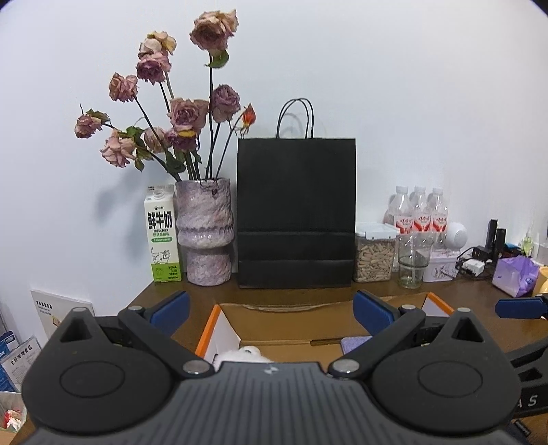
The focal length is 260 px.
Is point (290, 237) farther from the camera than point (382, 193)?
No
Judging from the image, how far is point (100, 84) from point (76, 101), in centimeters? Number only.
11.4
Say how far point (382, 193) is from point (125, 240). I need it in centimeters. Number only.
74.8
